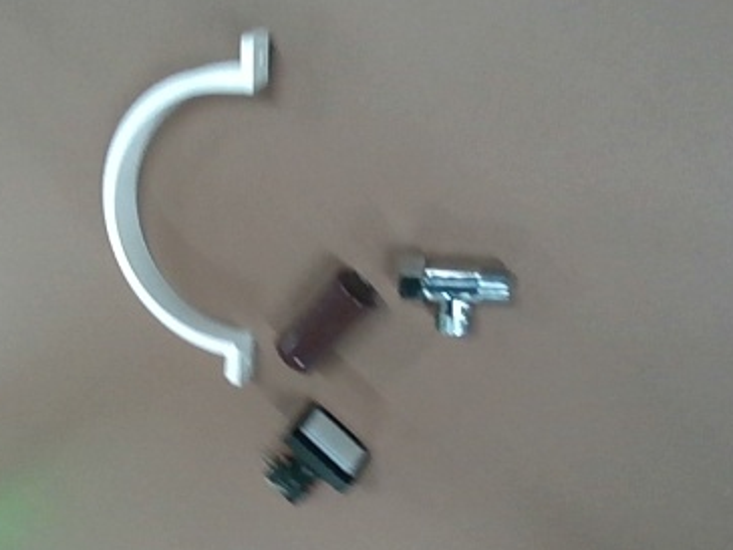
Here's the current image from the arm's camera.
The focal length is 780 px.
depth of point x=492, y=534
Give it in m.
0.475 metres
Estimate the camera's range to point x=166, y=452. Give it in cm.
51.9 centimetres
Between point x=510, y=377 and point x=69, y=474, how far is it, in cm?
32.5 centimetres
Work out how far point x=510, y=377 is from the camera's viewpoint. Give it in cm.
44.3 centimetres
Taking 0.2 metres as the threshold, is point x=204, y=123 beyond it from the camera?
yes
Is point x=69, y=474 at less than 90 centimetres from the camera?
yes
